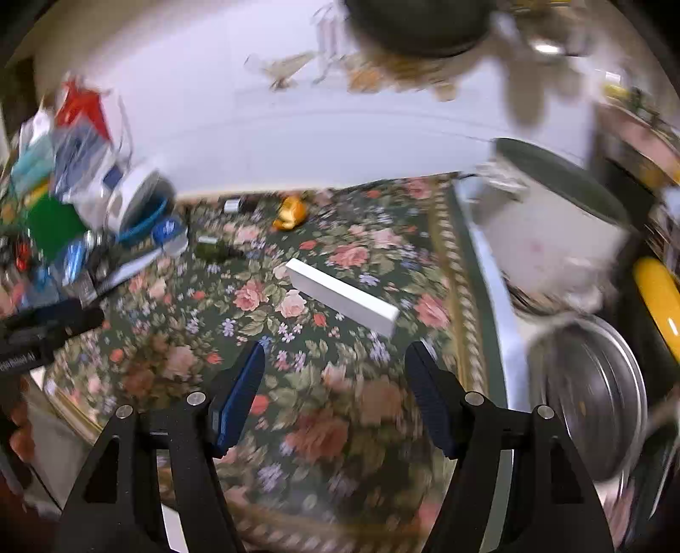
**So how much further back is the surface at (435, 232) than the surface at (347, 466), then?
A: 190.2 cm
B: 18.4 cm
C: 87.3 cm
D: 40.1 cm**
B

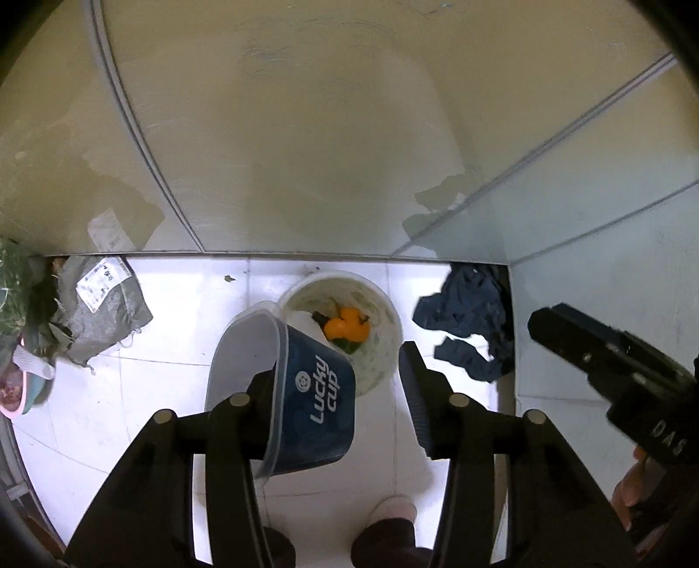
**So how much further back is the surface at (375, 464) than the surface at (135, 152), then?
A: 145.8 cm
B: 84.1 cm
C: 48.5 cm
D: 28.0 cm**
D

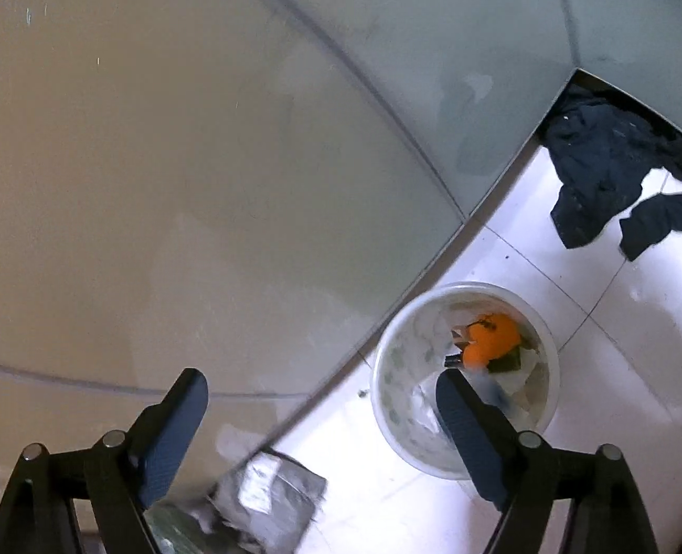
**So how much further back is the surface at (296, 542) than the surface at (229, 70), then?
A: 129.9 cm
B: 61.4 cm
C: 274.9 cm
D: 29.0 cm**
D

